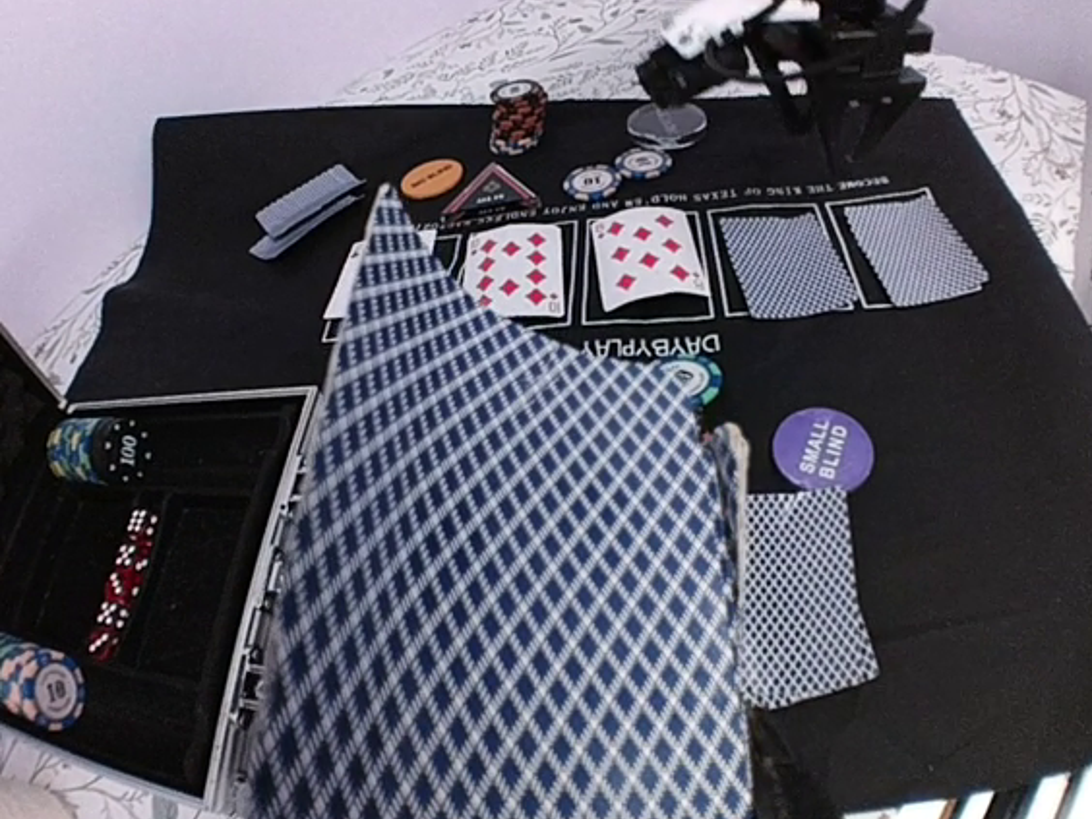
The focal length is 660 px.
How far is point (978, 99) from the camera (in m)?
0.482
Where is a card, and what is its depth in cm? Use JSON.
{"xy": [647, 256], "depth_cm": 36.7}
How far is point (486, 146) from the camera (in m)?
0.485
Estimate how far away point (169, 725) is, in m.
0.227
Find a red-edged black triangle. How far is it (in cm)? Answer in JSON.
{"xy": [492, 192], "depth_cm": 43.4}
